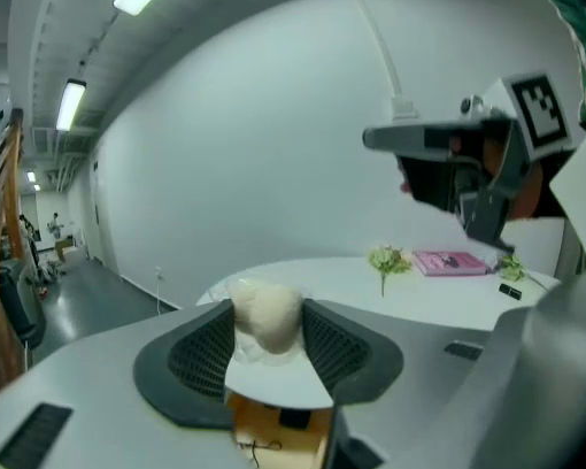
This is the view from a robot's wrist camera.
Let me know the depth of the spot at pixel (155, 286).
Roughly 1.31 m.
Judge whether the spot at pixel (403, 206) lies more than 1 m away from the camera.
No.
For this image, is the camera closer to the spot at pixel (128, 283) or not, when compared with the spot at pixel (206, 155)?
No.
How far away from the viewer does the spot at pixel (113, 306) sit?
The spot at pixel (113, 306) sits about 1.22 m away.
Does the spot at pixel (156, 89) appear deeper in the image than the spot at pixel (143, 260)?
No.
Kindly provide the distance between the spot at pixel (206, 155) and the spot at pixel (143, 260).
I get 1.29 m.
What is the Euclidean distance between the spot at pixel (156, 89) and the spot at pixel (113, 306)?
Approximately 2.22 m.
